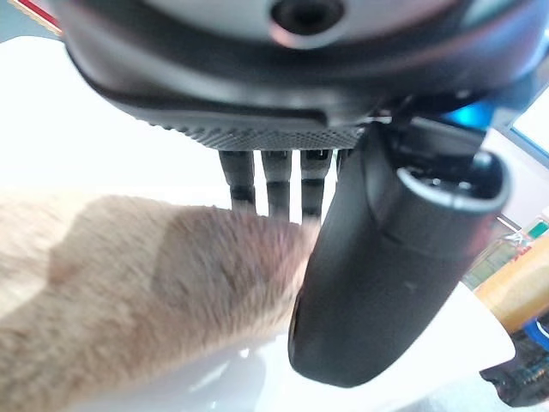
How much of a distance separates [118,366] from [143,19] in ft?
0.265

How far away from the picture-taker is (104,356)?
0.068 metres

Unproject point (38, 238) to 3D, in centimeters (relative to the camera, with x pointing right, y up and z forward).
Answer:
(-7.2, -0.6, 7.4)

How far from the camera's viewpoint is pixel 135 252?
0.082 m

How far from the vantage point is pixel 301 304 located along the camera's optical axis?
0.080 metres

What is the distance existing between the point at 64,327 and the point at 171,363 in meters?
0.031

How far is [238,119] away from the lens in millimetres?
60

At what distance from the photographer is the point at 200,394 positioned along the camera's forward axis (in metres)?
0.115

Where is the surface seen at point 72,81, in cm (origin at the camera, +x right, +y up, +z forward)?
(-15.5, 9.7, 18.4)

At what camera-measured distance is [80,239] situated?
0.255ft

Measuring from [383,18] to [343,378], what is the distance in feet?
0.286

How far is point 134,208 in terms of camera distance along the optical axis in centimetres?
8.9

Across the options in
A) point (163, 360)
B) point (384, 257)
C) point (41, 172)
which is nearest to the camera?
point (384, 257)

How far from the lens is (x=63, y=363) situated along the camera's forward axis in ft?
0.208

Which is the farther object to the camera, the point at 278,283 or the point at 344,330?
the point at 278,283

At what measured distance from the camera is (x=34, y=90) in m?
0.165

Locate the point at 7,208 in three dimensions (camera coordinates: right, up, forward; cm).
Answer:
(-8.3, 0.3, 7.5)

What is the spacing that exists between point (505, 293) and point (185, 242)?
34.4 centimetres

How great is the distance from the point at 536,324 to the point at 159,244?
1.136ft

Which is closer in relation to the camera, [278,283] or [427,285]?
[427,285]

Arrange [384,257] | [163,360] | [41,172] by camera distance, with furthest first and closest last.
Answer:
[41,172], [163,360], [384,257]

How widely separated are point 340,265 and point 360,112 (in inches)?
1.37
